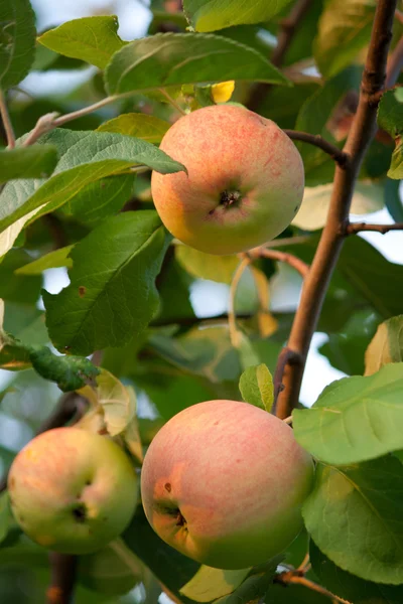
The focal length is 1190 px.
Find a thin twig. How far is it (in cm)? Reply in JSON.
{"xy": [62, 120], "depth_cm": 50.9}
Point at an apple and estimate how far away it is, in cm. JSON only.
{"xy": [226, 483], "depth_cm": 49.8}
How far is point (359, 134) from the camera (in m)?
0.614
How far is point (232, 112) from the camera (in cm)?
55.2
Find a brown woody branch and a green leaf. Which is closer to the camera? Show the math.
Brown woody branch: at (320, 145), depth: about 59.2 cm
Green leaf: at (185, 63), depth: about 50.9 cm
Comparison: 50.9 < 59.2
Answer: green leaf
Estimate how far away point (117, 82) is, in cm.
51.0
